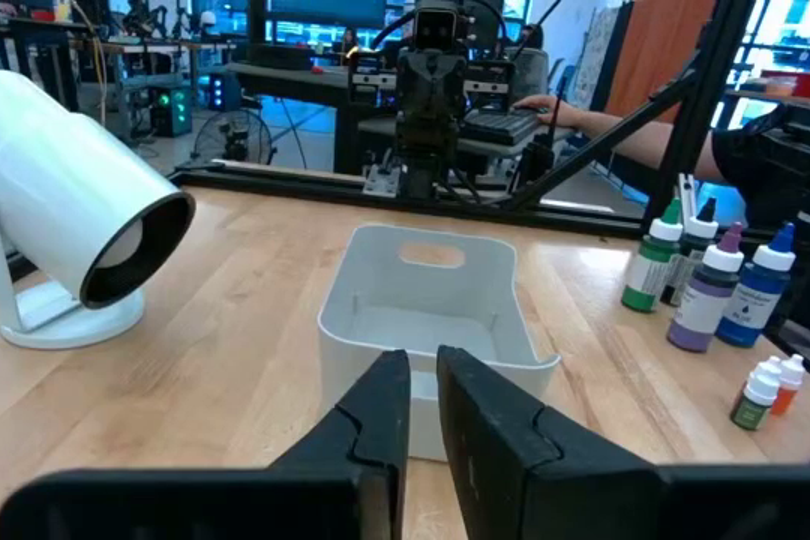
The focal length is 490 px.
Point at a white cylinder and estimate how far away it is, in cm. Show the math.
Location: (72, 188)
Endpoints: (4, 234), (93, 123)
Apparent span = sqrt((93 - 4)^2 + (234 - 123)^2) = 142 px
Physical span ≈ 9.8 cm
Distance from the camera = focal length * physical span / apparent span = 490 * 9.8 / 142 = 33.8 cm
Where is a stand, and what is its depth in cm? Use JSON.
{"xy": [45, 321], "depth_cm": 37.2}
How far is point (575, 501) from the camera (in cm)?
4.9
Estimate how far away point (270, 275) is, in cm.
50.9
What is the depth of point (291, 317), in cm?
43.8
